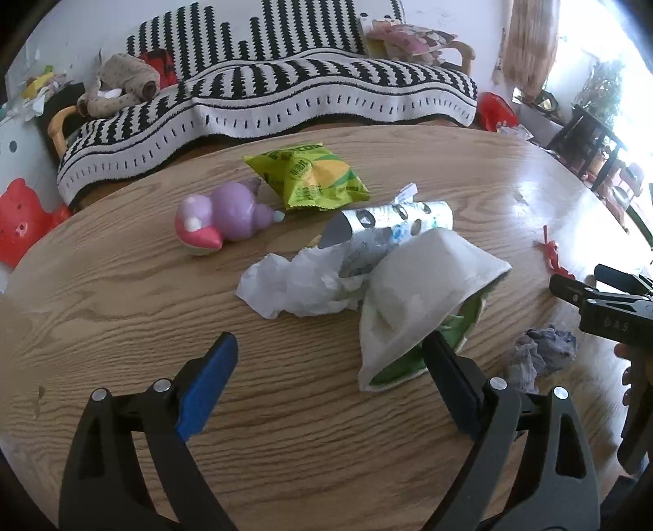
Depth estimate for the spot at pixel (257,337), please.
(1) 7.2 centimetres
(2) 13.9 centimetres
2
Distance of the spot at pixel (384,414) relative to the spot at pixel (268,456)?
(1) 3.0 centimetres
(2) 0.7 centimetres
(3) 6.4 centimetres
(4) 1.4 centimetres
3
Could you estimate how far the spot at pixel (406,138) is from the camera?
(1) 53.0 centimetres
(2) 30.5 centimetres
2
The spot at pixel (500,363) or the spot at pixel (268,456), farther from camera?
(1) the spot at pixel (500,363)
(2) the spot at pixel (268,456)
1
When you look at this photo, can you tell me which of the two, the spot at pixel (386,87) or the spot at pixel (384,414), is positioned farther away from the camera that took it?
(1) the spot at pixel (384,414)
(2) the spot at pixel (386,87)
2
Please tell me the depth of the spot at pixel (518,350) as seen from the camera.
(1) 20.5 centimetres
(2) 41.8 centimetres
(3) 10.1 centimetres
3
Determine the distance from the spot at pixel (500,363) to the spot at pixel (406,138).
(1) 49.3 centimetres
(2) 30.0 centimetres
2
